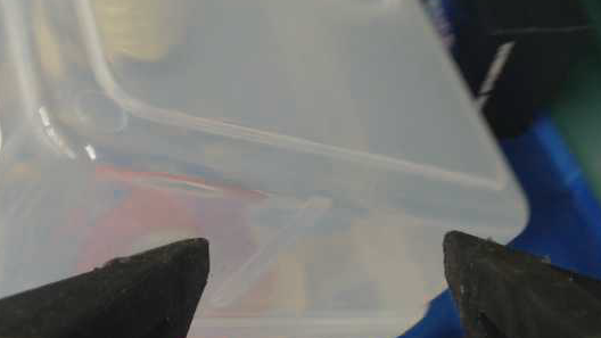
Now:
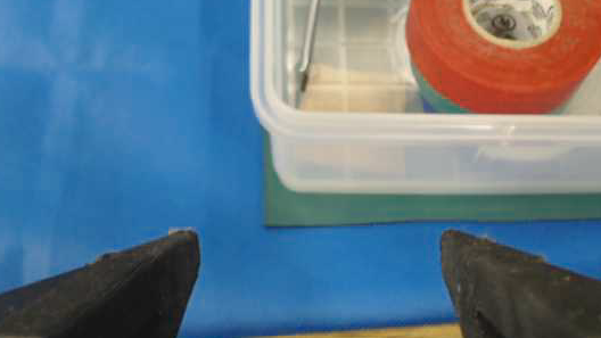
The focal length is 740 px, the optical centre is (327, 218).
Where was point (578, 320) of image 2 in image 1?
on the gripper
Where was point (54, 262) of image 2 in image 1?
out of view
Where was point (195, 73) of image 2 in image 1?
out of view
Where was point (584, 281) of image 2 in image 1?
on the gripper
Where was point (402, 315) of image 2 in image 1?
out of view
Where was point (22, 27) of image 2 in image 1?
out of view
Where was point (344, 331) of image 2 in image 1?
out of view
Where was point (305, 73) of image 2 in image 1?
out of view
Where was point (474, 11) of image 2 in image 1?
hidden
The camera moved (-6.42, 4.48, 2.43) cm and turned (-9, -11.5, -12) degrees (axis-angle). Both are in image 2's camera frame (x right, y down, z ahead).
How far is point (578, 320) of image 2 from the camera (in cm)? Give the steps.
Match in image 1: it moves with the camera, so can't triangulate
Depth by eye ~ 9.5 cm
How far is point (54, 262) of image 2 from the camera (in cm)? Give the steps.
Match in image 1: out of view, so can't triangulate
Depth by eye ~ 31.5 cm
